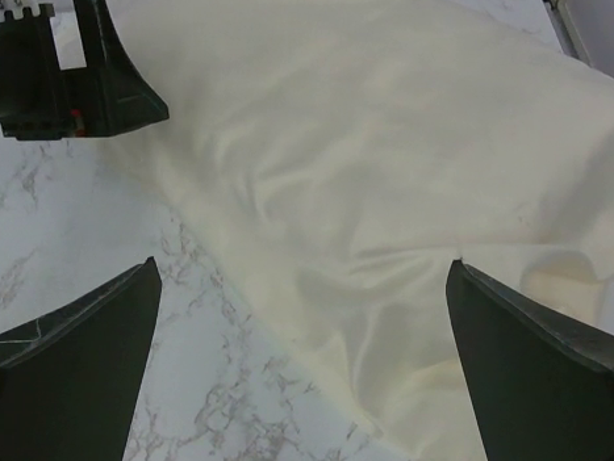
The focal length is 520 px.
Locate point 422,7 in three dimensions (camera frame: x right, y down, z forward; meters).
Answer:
(0.116, -0.223, 0.501)

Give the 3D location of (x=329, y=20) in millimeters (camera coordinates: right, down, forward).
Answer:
(22, -206, 491)

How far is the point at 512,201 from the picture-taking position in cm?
39.4

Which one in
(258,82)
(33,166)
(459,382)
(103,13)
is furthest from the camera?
(33,166)

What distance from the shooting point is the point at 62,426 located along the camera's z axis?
94 mm

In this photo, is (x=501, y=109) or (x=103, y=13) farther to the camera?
(x=501, y=109)

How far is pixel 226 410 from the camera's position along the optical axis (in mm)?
410

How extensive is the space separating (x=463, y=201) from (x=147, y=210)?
0.298 m

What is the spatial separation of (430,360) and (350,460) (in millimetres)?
95

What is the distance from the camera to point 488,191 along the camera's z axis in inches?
15.65

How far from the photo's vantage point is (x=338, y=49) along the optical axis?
473 millimetres

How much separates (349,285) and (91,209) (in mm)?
282

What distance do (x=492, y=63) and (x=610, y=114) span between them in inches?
4.26

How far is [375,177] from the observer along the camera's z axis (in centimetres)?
40.3

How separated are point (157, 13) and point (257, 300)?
29.9 centimetres

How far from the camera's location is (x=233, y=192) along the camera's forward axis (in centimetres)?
43.5

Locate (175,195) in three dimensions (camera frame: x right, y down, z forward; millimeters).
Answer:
(-123, -34, 479)

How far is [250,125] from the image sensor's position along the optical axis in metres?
0.441

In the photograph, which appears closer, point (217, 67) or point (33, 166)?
point (217, 67)

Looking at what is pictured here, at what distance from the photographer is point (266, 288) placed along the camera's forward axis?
438 millimetres

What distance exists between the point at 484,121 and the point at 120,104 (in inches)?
11.48

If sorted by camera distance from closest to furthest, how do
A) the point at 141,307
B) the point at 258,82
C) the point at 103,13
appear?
the point at 141,307 < the point at 103,13 < the point at 258,82

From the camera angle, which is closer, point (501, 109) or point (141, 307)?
point (141, 307)
